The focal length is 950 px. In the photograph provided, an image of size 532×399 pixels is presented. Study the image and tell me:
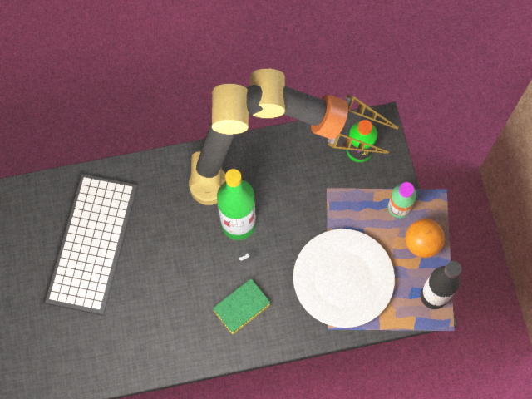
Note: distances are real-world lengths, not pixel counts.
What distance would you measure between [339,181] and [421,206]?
18.9cm

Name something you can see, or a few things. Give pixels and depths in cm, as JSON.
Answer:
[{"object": "bottle", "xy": [441, 285], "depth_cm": 187.3}, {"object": "plate", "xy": [343, 278], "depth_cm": 204.2}]

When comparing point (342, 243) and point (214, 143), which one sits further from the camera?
point (342, 243)

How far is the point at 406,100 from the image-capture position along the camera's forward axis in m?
2.901

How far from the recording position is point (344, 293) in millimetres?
2032

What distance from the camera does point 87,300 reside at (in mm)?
2017

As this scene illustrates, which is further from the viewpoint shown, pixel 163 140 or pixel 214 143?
pixel 163 140

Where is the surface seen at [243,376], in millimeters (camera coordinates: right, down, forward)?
(-61, 492, 2634)

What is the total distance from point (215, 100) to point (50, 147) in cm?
129.0

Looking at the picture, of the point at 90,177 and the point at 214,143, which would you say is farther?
the point at 90,177

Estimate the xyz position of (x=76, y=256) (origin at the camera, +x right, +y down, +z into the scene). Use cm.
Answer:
(-41.1, 12.3, 204.8)

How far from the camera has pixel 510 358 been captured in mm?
2645

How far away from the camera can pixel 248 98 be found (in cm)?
170.6

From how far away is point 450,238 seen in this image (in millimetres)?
2758

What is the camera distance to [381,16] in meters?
2.995

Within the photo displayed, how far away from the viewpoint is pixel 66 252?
2.051m

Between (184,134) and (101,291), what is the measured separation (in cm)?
93.9

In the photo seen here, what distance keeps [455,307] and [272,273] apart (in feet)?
2.766
